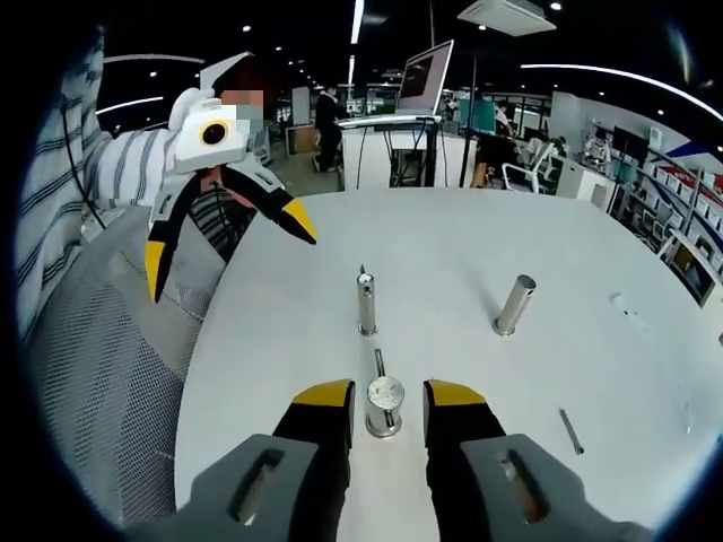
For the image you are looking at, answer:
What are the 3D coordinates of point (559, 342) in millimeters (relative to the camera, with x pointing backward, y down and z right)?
(-197, 72, 199)

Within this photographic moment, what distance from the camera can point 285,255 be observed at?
0.325m

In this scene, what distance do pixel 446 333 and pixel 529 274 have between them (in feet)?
0.566

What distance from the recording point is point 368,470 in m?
0.124

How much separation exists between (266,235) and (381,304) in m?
0.251

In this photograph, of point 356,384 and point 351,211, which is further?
point 351,211

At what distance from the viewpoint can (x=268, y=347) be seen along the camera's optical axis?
0.672 ft

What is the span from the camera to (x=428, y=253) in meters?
0.325

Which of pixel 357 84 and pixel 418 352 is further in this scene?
pixel 357 84

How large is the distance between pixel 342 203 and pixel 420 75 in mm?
521

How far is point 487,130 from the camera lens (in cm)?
138.7

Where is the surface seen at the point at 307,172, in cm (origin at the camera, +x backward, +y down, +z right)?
(-360.3, -172.8, -114.6)

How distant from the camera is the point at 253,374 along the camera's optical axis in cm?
18.0

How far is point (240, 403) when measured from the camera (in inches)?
6.14

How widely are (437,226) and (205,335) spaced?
1.231 ft

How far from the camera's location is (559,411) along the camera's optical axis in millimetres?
138

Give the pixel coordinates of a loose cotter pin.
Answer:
(571,431)

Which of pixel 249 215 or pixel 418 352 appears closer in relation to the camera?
pixel 418 352
